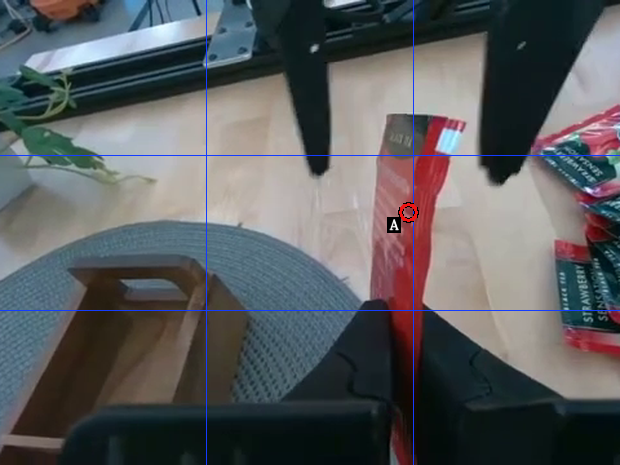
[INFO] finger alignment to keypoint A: Right by 0.1 in / up by 1.3 in.
